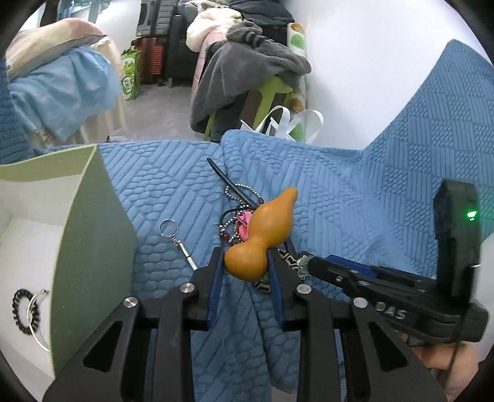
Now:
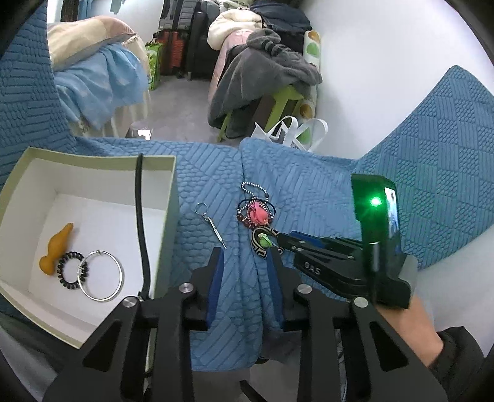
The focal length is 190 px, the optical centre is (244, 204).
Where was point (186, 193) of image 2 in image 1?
[148, 208]
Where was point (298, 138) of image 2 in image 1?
[290, 134]
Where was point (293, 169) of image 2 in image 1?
[292, 165]
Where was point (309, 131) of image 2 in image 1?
[301, 127]
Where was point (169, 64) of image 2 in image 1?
[149, 72]
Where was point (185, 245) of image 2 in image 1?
[147, 284]
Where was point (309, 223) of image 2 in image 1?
[321, 233]
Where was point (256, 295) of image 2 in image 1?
[258, 348]
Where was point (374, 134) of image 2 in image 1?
[375, 122]
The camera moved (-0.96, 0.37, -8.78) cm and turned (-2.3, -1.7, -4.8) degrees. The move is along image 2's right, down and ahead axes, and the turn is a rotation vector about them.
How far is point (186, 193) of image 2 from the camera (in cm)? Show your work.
In image 1: (148, 208)
Lens distortion: too large to triangulate
Depth by eye ≈ 27.4 cm
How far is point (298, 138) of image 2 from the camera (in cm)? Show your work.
In image 1: (290, 134)
Lens distortion: small
With the camera's turn undone = (290, 134) rotated by (2.3, 1.7, 4.8) degrees = (303, 129)
Parallax in y = 129 − 138 = -9 px, too small to triangulate
Depth by eye ≈ 80.8 cm
